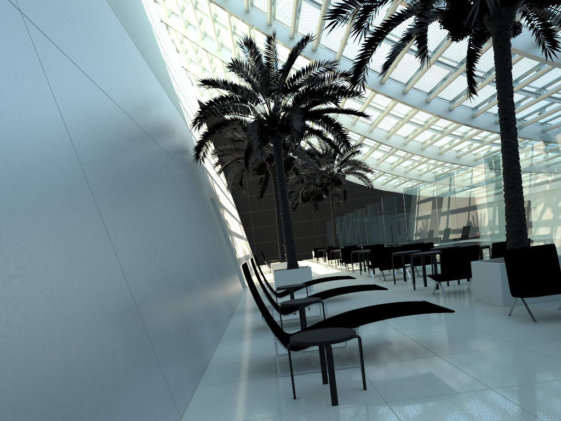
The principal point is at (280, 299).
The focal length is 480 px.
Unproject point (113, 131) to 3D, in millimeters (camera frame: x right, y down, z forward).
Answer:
(-1776, -1784, 5069)

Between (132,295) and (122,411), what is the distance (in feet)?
3.97

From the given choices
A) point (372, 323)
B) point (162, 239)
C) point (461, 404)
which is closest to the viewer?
point (461, 404)

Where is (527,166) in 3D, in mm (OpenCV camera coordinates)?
(4657, -2494, 8993)

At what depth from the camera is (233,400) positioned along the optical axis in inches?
165

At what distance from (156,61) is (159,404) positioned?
12.7 m

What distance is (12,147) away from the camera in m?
2.59

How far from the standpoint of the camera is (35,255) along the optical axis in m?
2.42

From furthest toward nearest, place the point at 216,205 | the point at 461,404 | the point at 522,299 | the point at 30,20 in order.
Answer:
1. the point at 216,205
2. the point at 522,299
3. the point at 30,20
4. the point at 461,404

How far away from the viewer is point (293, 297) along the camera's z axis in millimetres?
8849

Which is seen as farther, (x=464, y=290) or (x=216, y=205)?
(x=216, y=205)

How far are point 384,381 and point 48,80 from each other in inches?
142

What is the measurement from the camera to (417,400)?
363 cm

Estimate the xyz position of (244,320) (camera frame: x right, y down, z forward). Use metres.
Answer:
(-0.68, 0.40, 8.86)

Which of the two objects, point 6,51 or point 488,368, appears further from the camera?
point 488,368

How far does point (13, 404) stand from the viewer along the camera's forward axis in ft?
5.99

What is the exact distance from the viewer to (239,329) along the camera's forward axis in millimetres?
7931

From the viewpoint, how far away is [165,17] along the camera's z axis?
929 inches

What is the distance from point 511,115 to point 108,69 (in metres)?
5.80

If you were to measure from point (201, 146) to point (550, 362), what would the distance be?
10.2 m

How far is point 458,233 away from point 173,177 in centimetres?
782

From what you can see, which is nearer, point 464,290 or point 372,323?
point 372,323

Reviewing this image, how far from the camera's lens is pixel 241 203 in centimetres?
3714
